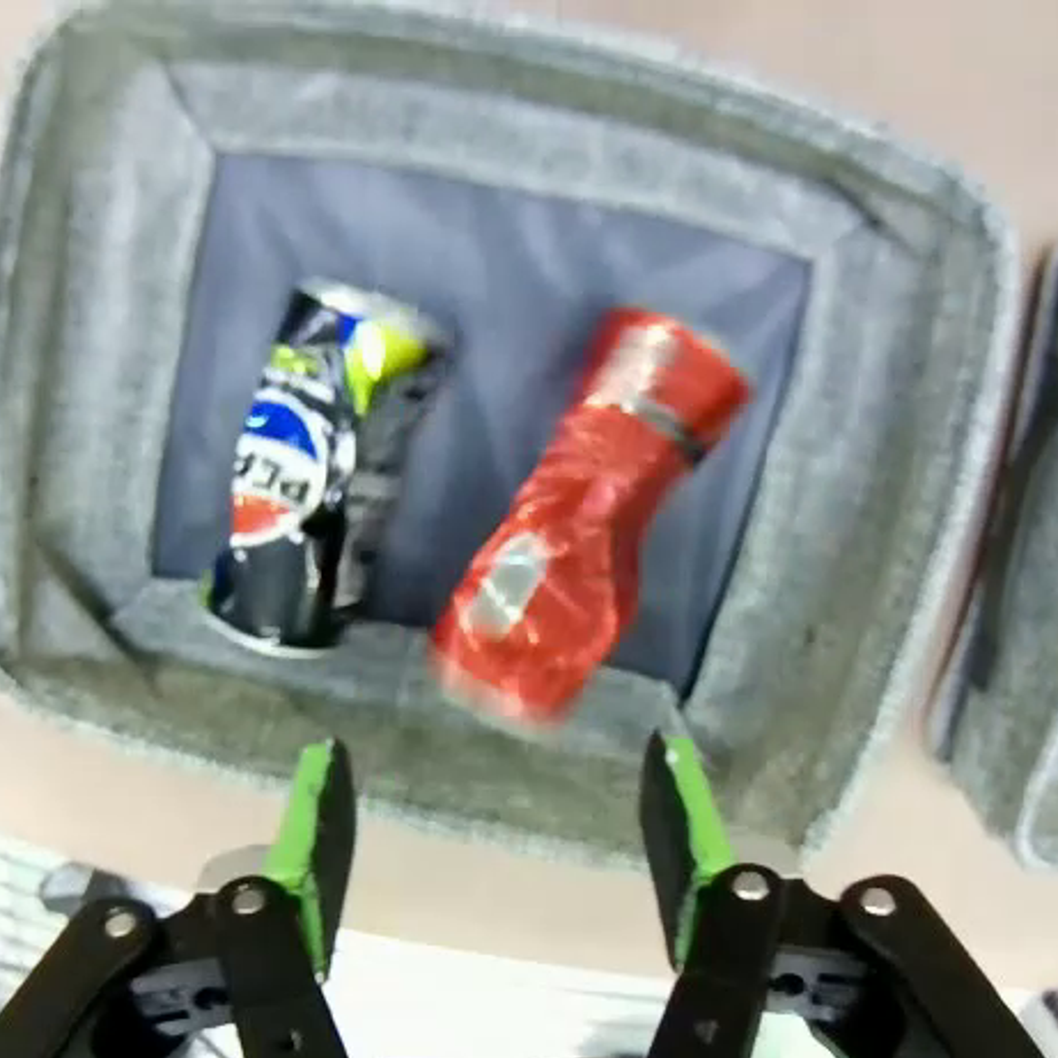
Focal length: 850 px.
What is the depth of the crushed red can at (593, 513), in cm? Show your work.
Actual span ≈ 12.2 cm
Edge pixels: (486, 708), (694, 333)
Span in pixels = sqrt((694 - 486)^2 + (708 - 333)^2) = 429 px
Distance from the camera = focal length * actual span / span in pixels = 850 * 12.2 / 429 = 24.2 cm
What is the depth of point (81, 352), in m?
0.267
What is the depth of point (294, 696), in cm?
30.8
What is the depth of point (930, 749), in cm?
30.7
